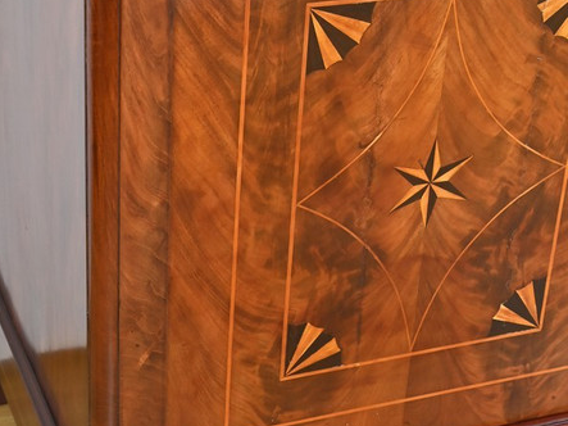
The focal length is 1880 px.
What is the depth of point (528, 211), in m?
1.93
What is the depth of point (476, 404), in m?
2.00
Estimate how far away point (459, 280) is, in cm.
193.4
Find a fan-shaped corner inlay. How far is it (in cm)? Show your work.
Position in the image: (336, 32)
Edge pixels: (307, 71), (371, 0)
Span in the image = √((371 − 307)² + (71 − 0)²) = 96 px
True span ≈ 9.0 cm
Distance from the camera = focal length × true span / span in the image = 1880 × 9.0 / 96 = 176.2 cm
